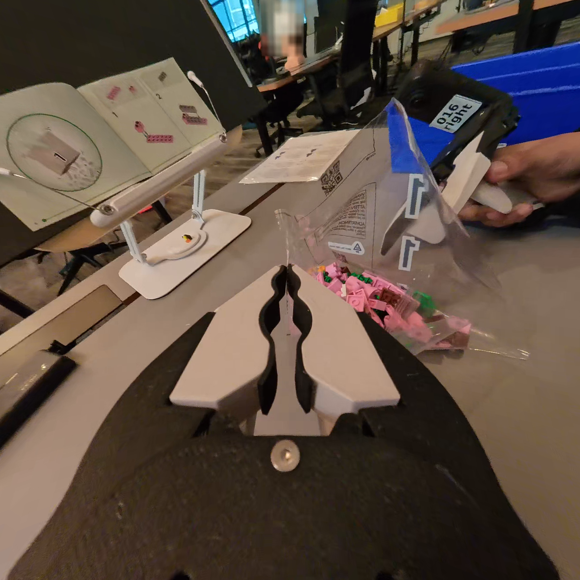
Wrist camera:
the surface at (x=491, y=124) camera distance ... 21 centimeters.
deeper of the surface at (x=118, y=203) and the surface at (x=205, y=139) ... The surface at (x=205, y=139).
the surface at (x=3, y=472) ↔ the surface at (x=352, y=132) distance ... 84 centimeters.
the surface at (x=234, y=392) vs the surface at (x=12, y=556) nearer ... The surface at (x=234, y=392).
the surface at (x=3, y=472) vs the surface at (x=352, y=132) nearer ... The surface at (x=3, y=472).
